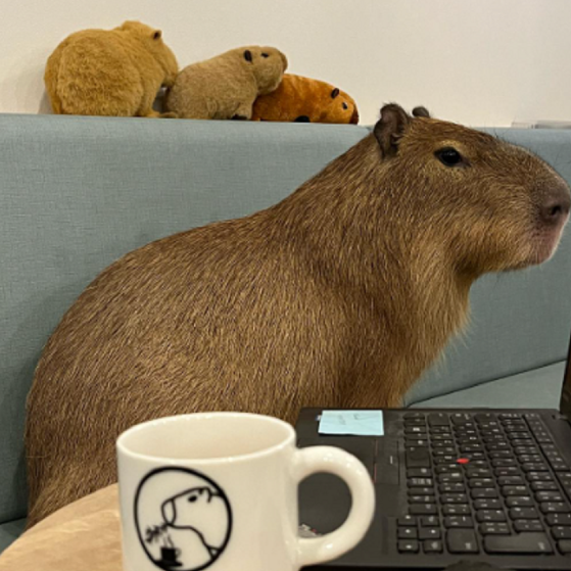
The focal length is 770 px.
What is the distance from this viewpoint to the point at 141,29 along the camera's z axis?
1370 millimetres

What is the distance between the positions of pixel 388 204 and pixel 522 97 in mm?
1601

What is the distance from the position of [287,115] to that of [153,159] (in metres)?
0.48

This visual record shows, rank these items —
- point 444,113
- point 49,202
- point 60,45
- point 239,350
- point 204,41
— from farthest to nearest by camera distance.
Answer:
point 444,113, point 204,41, point 60,45, point 49,202, point 239,350

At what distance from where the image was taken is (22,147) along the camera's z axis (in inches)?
41.9

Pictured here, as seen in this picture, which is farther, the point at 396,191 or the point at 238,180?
the point at 238,180

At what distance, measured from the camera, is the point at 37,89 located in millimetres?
1369

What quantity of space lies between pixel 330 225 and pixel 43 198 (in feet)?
1.38

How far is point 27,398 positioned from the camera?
1.00 m

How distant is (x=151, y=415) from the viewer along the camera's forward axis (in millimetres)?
840

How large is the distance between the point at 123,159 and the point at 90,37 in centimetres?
27

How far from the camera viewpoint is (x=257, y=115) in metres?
1.57

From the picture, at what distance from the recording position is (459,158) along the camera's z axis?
933mm

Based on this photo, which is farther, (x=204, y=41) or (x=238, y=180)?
(x=204, y=41)

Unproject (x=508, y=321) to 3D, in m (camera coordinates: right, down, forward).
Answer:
(0.50, 0.08, 1.69)

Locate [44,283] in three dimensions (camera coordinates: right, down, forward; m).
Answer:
(-0.34, 0.00, 1.09)

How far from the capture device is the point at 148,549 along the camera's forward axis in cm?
40

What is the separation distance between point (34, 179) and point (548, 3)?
1.88 metres

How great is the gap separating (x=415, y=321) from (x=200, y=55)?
0.90 meters

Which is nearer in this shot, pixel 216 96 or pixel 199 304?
pixel 199 304

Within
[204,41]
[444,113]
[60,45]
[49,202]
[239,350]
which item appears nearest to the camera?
[239,350]

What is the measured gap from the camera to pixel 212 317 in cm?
87

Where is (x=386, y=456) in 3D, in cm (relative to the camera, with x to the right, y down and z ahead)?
(9, 16, 70)
